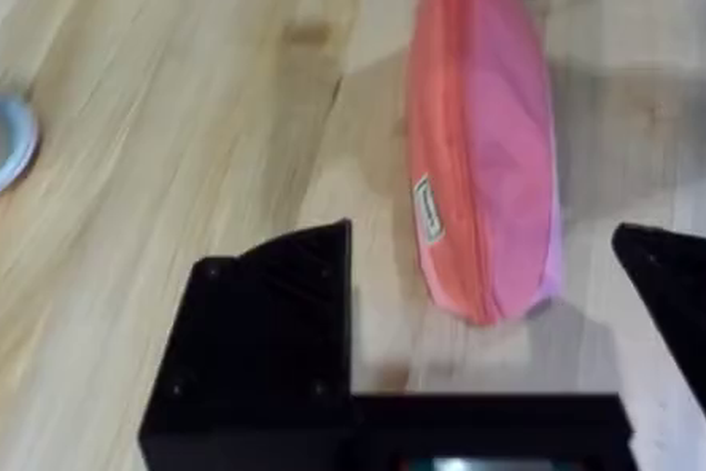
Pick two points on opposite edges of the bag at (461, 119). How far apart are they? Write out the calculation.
True size ≈ 8.3 cm
Endpoints: (409, 123), (550, 113)
Apparent size = √((550 - 409)² + (123 - 113)²) = 141 px
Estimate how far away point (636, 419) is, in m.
0.317
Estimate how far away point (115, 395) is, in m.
0.346
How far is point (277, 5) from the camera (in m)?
0.442
